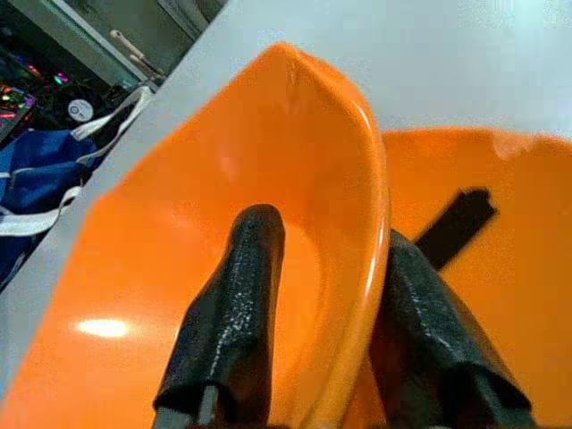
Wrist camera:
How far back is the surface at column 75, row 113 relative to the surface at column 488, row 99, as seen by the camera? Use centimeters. The surface at column 75, row 113 is farther by 64.5 cm.
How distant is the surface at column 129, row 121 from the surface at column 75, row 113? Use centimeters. About 22.8 cm, straight-line.
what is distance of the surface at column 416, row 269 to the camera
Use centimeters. Estimated at 6.9 cm.
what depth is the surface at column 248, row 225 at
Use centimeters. The depth is 8.3 cm.
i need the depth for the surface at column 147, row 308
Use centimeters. Somewhere near 20.8 cm.
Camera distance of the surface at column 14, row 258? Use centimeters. 57.4 cm.
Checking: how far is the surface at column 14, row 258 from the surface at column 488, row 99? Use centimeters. 68.2 cm or so.
